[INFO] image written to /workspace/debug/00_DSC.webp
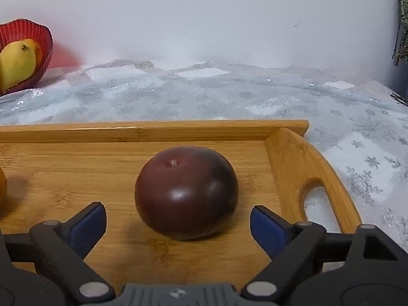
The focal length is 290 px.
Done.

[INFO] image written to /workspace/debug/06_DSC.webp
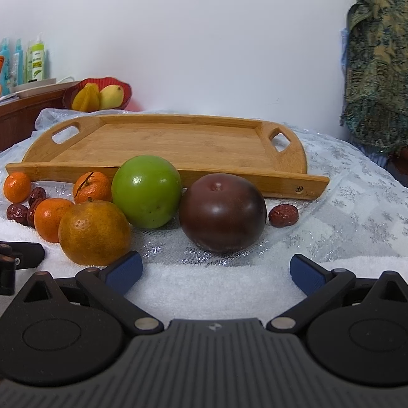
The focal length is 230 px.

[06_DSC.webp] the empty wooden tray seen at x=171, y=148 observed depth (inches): 12
